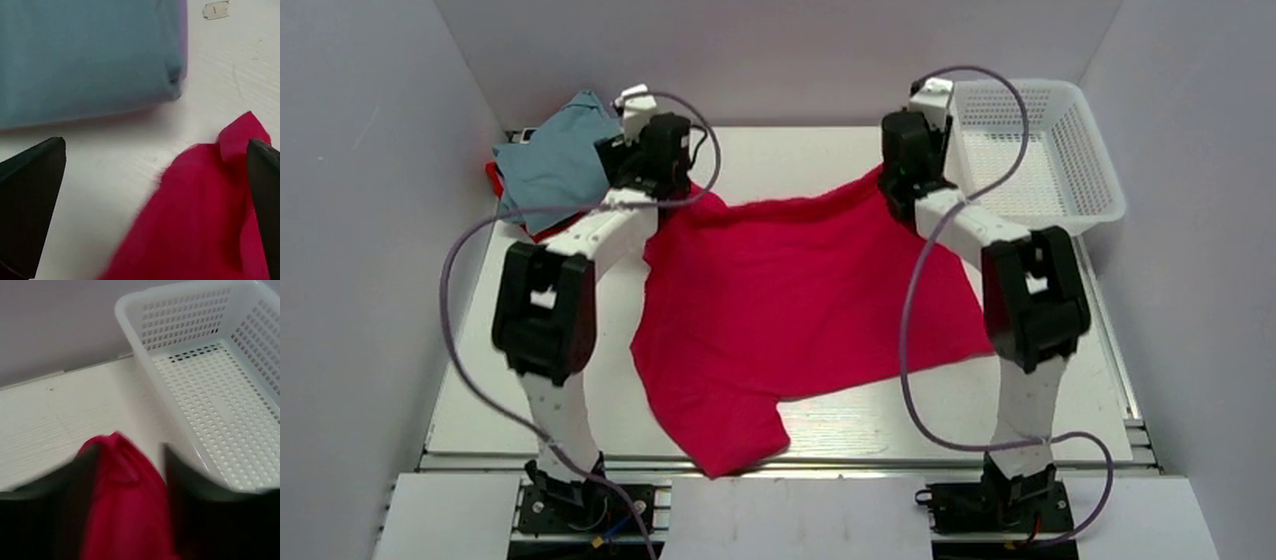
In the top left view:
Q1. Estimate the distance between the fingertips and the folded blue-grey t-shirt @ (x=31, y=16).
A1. 5.5 inches

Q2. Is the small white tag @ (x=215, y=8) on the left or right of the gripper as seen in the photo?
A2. right

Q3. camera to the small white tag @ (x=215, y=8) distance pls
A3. 13.8 inches

